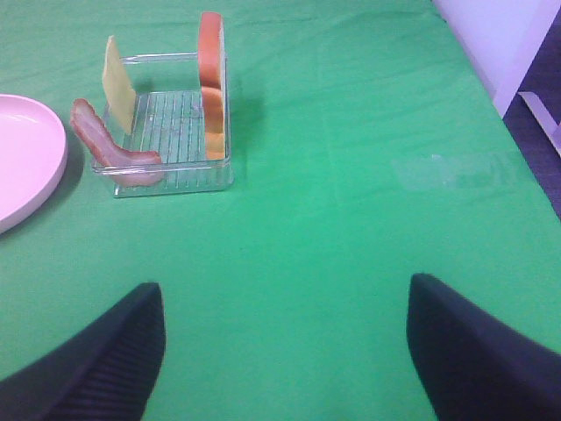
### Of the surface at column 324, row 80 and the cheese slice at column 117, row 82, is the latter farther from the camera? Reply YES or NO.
NO.

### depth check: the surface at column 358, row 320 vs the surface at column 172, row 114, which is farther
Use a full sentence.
Between the surface at column 358, row 320 and the surface at column 172, row 114, the object deeper in the scene is the surface at column 172, row 114.

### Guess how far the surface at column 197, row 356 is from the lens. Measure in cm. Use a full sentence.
The surface at column 197, row 356 lies at roughly 35.3 cm from the camera.

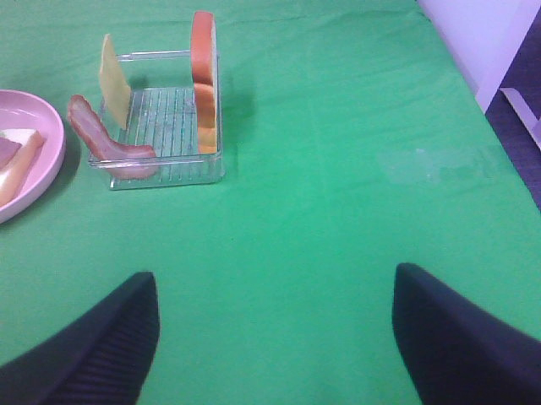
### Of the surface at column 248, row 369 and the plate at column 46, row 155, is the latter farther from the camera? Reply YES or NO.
YES.

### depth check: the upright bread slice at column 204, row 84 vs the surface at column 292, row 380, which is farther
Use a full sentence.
Between the upright bread slice at column 204, row 84 and the surface at column 292, row 380, the object deeper in the scene is the upright bread slice at column 204, row 84.

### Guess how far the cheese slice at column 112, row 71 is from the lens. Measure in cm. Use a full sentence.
The cheese slice at column 112, row 71 lies at roughly 50.2 cm from the camera.

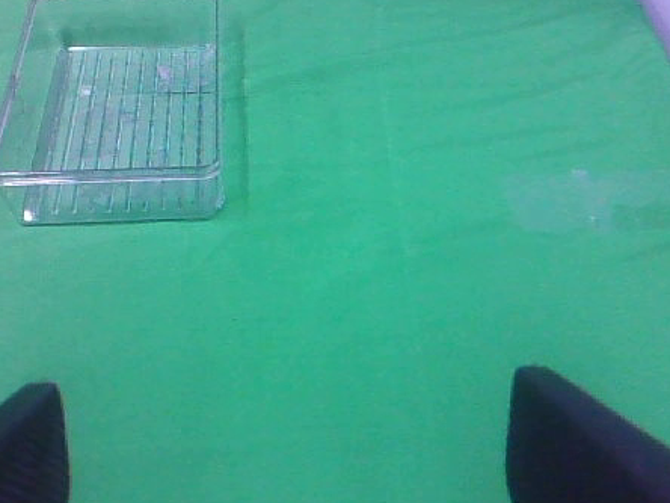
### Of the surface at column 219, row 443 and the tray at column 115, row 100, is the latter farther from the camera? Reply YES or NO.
YES.

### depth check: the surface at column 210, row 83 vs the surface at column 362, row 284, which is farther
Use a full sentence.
Between the surface at column 210, row 83 and the surface at column 362, row 284, the object deeper in the scene is the surface at column 210, row 83.

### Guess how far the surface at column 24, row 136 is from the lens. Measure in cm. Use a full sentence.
The surface at column 24, row 136 lies at roughly 48.5 cm from the camera.

